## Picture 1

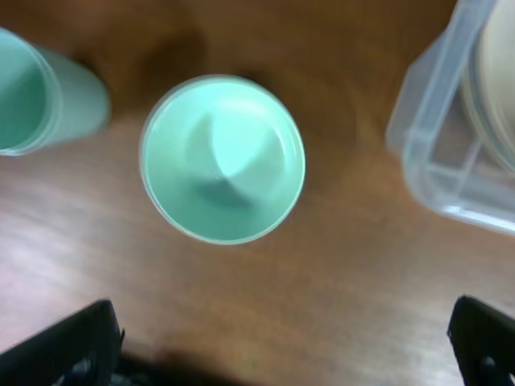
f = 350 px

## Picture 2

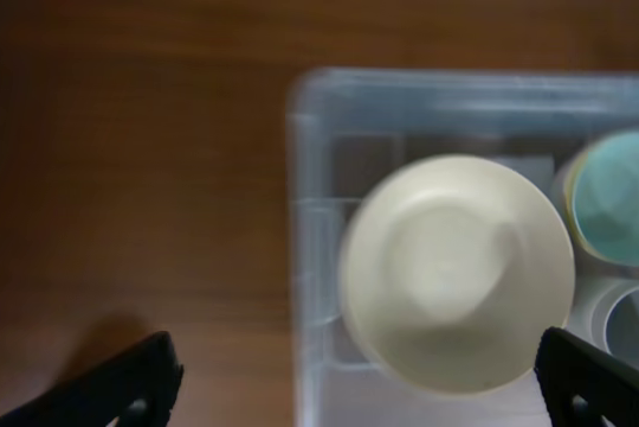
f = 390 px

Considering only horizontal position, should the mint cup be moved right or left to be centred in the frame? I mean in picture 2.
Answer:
left
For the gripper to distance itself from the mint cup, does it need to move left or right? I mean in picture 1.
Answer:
right
